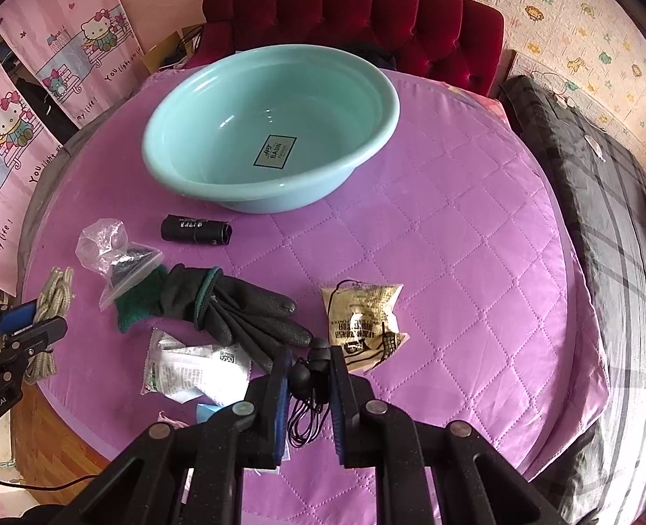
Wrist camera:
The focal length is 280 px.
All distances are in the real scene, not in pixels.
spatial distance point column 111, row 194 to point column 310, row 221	31 centimeters
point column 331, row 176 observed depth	20 centimeters
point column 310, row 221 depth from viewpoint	29 centimeters
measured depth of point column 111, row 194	32 centimeters
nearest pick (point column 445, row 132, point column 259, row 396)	Point column 259, row 396
